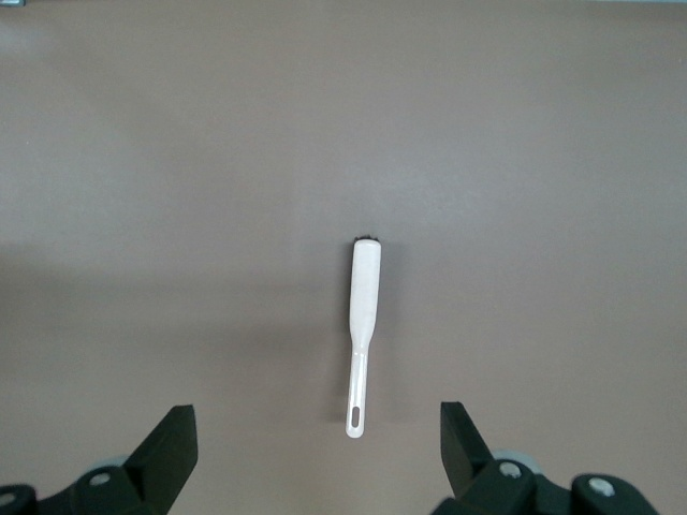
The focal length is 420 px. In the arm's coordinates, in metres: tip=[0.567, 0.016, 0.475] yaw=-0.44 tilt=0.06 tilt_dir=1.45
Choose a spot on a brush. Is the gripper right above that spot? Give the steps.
Brush: pixel (364, 311)
Going straight down, the gripper lands at: (342, 280)
Offset right in the picture ≈ 0.032 m
Offset up in the picture ≈ -0.041 m
Picture right, in the arm's axes = (cos(yaw), sin(yaw)) = (cos(-0.44), sin(-0.44)) = (0.905, -0.426)
Picture up, in the arm's axes = (-sin(yaw), cos(yaw)) = (0.426, 0.905)
Move = offset right × picture right + offset up × picture up = 0.032 × (0.905, -0.426) + (-0.041) × (0.426, 0.905) = (0.011, -0.051) m
Goal = tip + move = (0.567, 0.016) + (0.011, -0.051) = (0.578, -0.035) m
Distance to move = √(0.011² + (-0.051)²) = 0.052 m
Lined up (within 0.02 m)? 0.052 ≥ 0.02, so no
